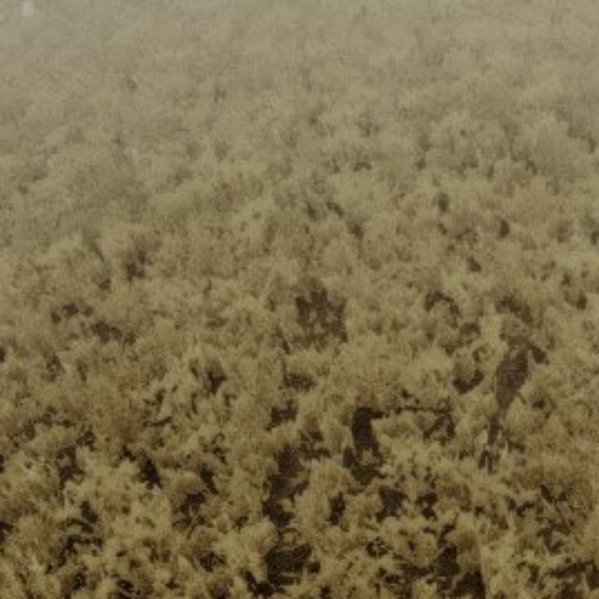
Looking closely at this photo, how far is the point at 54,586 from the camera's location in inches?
203

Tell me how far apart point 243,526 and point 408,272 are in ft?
8.87

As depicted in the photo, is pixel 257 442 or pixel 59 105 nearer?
pixel 257 442

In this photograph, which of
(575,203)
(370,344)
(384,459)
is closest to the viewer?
(384,459)

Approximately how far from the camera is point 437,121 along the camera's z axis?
8591 millimetres

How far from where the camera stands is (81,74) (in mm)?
12042

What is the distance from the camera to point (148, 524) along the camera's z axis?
516 centimetres

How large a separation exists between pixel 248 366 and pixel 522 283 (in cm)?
241

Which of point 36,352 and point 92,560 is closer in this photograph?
point 92,560

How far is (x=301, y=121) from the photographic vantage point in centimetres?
930

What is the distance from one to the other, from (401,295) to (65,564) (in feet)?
10.7

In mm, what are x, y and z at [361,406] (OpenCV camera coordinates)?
(526, 806, 5769)

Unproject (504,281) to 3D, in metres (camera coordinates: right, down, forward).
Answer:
(1.88, -0.18, 6.33)

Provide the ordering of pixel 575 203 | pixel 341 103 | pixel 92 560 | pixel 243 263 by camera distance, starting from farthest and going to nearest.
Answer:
1. pixel 341 103
2. pixel 243 263
3. pixel 575 203
4. pixel 92 560

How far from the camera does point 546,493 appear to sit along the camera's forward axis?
5.00 metres

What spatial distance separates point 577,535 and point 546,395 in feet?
4.37

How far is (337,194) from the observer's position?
26.8 ft

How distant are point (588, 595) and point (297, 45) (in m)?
9.43

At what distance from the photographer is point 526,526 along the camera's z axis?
4.41 m

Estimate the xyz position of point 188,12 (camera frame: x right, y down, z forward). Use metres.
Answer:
(-2.10, -5.56, 13.42)

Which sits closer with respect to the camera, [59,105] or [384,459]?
[384,459]

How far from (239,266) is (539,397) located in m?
3.23

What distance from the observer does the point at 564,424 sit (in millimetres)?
4961
